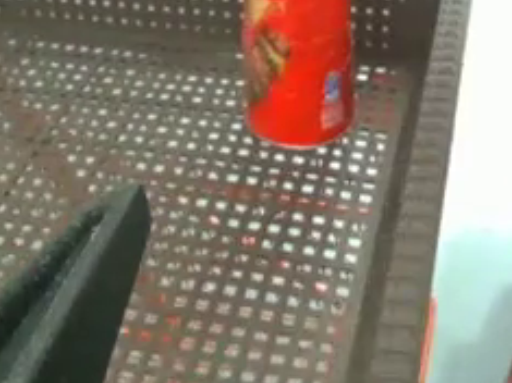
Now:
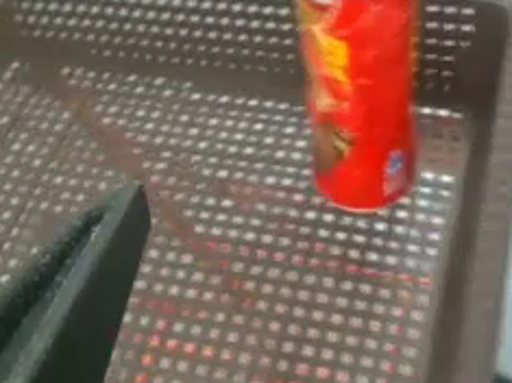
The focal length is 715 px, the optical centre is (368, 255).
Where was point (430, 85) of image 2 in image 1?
[368, 43]
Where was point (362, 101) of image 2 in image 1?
[299, 0]
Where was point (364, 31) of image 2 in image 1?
out of view
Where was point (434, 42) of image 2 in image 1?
out of view
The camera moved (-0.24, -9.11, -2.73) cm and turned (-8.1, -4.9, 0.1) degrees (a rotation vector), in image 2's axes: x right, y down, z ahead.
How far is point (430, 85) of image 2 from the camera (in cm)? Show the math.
Same point in image 1: (368, 43)
Lens distortion: small
Without the rotation = (368, 43) rotated by (8.1, 4.9, -0.1) degrees = (431, -74)
Parallax in y = -74 - 85 = -159 px
Pixels from centre = -74 - 255 = -329 px
Depth = (focal length · move down - pixels from centre · move ahead) / parallax = (715 · (-9.11) - (-329) · (-2.73)) / (-159) = (-6513.65 - 898.17) / (-159) = -7411.82 / (-159) = 46.6 cm
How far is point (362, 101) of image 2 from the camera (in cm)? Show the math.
Same point in image 1: (299, 0)
Lens distortion: small
Without the rotation = (299, 0) rotated by (8.1, 4.9, -0.1) degrees = (357, -119)
Parallax in y = -119 - 101 = -220 px
Pixels from centre = -119 - 255 = -374 px
Depth = (focal length · move down - pixels from centre · move ahead) / parallax = (715 · (-9.11) - (-374) · (-2.73)) / (-220) = (-6513.65 - 1021.02) / (-220) = -7534.67 / (-220) = 34.2 cm
